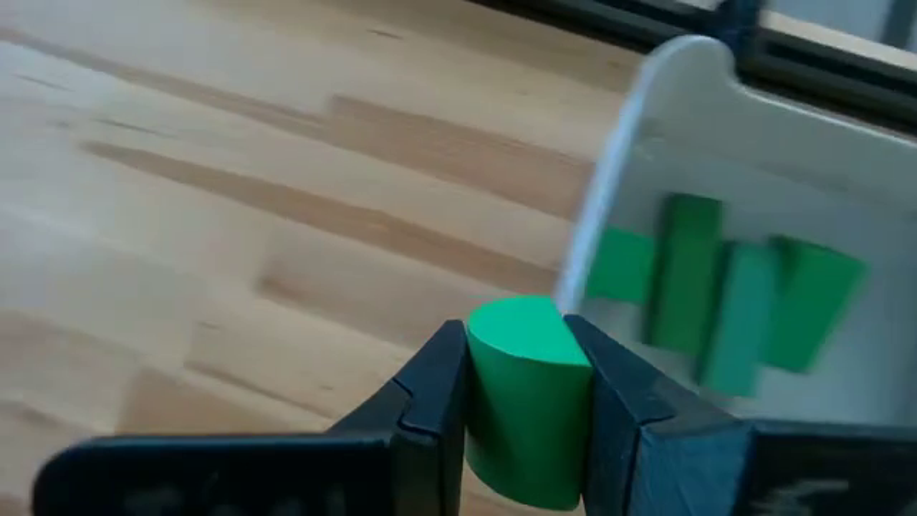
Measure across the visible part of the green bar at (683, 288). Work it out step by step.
Actual size ≈ 7.6 cm
Opposite edges: (675, 351), (696, 197)
Apparent size = √((696 − 675)² + (351 − 197)²) = 155 px
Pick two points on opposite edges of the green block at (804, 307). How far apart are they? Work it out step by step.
Actual size ≈ 6.1 cm
Opposite edges: (788, 368), (822, 246)
Apparent size = √((822 − 788)² + (368 − 246)²) = 127 px
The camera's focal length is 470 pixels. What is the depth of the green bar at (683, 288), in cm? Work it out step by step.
Depth = focal length × actual size / apparent size = 470 × 7.6 / 155 = 23.0 cm
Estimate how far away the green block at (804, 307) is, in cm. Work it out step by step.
Depth = focal length × actual size / apparent size = 470 × 6.1 / 127 = 22.6 cm
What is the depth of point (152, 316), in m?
0.245
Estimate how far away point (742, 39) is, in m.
0.226
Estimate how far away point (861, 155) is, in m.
0.200
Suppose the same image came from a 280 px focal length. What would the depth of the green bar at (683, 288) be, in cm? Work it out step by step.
Depth = focal length × actual size / apparent size = 280 × 7.6 / 155 = 13.7 cm
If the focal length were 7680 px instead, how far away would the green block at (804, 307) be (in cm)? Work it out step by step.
Depth = focal length × actual size / apparent size = 7680 × 6.1 / 127 = 368.9 cm
